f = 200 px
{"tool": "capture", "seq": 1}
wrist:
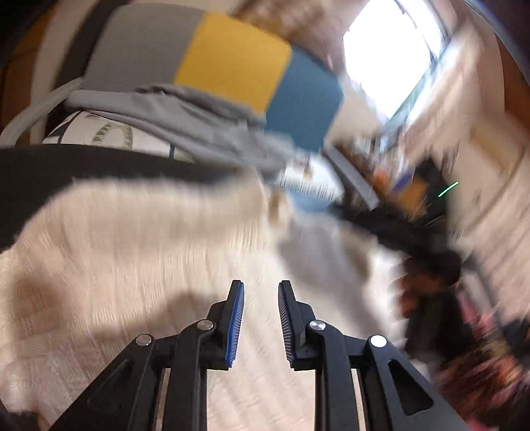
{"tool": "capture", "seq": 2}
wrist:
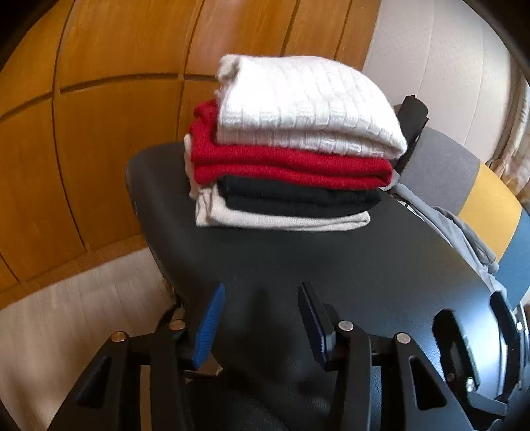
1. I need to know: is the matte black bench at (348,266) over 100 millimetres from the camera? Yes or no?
Yes.
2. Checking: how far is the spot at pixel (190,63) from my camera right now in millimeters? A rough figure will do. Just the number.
415
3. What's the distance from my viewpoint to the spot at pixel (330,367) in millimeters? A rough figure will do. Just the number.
61
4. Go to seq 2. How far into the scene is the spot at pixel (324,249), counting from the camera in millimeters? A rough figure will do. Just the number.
185
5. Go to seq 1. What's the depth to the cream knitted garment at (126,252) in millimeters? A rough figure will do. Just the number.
142
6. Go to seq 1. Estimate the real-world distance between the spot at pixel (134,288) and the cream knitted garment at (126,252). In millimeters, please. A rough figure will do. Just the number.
31
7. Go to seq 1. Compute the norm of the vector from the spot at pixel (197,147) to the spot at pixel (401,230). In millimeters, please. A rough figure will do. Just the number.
494
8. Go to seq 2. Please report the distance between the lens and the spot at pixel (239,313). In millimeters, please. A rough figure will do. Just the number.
115
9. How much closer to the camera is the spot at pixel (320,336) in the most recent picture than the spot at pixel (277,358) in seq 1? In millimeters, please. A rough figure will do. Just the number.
81
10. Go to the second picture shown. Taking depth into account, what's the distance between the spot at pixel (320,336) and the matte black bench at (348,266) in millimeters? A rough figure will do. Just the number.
125
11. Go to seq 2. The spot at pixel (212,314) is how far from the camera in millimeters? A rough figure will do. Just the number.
87
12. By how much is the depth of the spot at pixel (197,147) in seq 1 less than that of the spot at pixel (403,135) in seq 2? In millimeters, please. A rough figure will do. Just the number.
304
